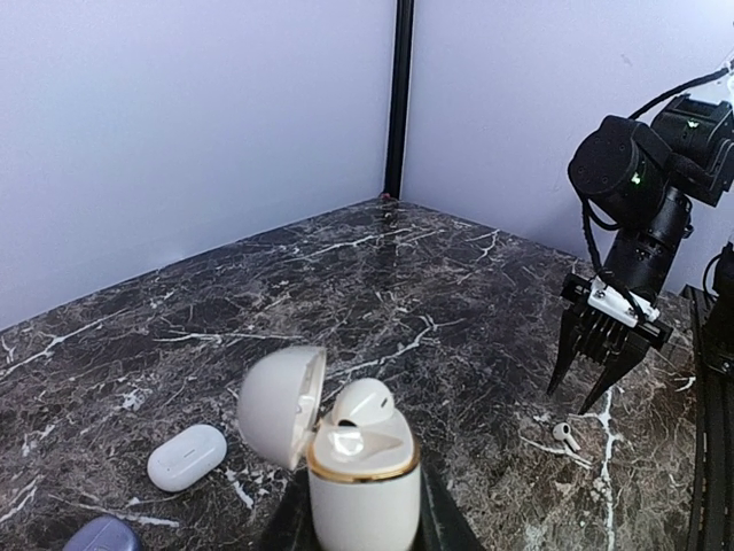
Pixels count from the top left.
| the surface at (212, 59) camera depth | 0.522 m |
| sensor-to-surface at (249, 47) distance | 0.562 m |
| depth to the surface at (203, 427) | 0.272 m |
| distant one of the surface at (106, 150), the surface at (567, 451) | the surface at (106, 150) |
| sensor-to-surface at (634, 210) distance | 0.232 m |
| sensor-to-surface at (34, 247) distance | 0.410 m |
